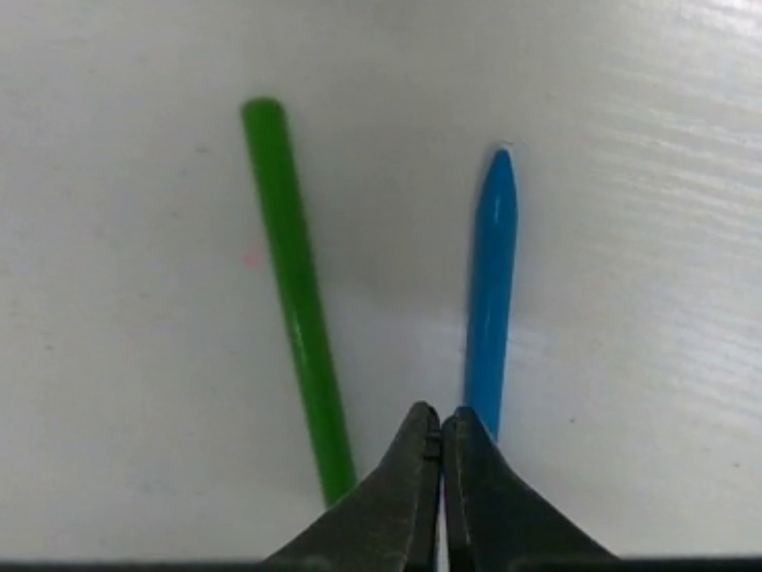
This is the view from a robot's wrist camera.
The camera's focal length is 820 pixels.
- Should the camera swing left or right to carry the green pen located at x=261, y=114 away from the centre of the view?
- right
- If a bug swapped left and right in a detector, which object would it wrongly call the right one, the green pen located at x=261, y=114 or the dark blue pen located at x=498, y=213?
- the green pen
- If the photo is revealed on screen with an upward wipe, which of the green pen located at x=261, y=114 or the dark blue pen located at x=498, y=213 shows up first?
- the dark blue pen
